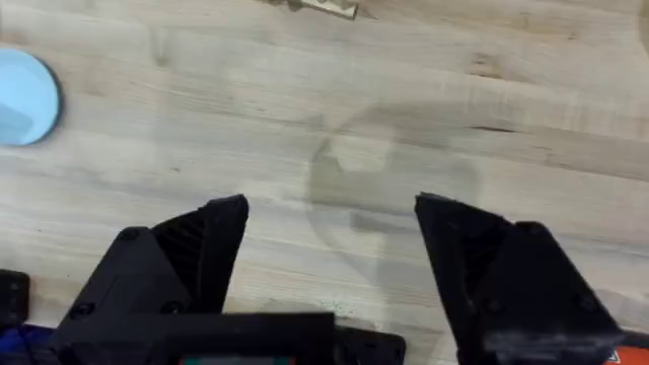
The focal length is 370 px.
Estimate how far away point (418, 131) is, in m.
0.443
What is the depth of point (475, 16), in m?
0.424
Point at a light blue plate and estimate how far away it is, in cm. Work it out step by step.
Pixel: (21, 96)
Opposite edges: (31, 55), (31, 144)
Size in pixels = 144 - 55 = 89 px
True size: about 10.7 cm
Distance from the camera = focal length * true size / size in pixels = 370 * 10.7 / 89 = 44.5 cm
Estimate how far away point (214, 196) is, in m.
0.462
